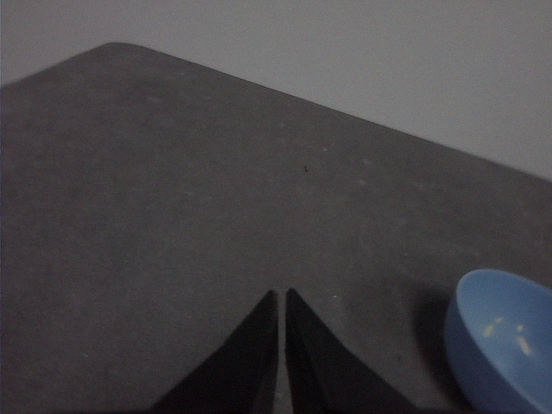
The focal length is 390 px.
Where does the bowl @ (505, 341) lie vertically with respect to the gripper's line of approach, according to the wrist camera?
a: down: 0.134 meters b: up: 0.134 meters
a: down: 0.134 meters
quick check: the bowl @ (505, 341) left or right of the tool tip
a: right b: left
a: right
